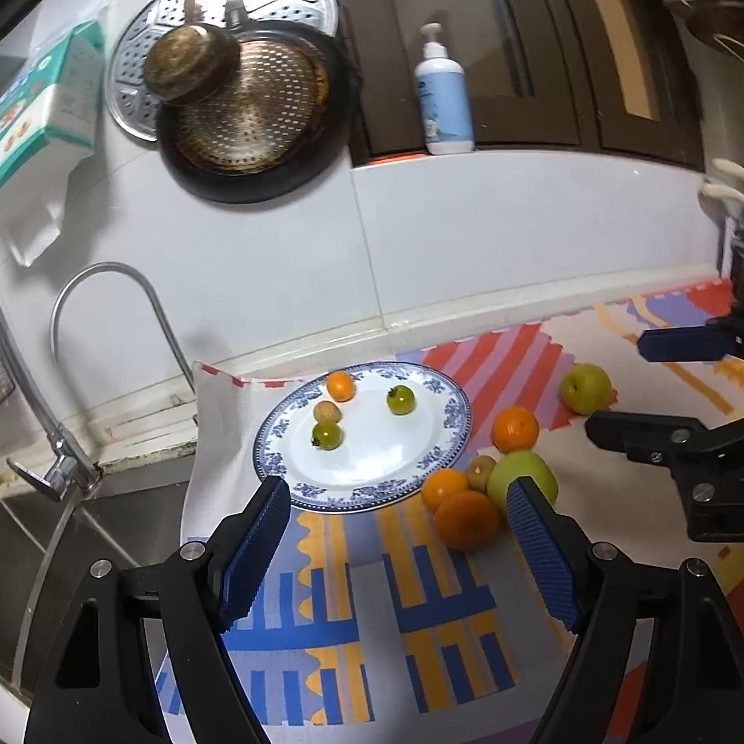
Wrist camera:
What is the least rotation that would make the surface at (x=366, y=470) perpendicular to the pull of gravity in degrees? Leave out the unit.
4
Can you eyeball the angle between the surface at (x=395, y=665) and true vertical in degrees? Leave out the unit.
90
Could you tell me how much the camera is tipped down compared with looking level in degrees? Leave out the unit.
30
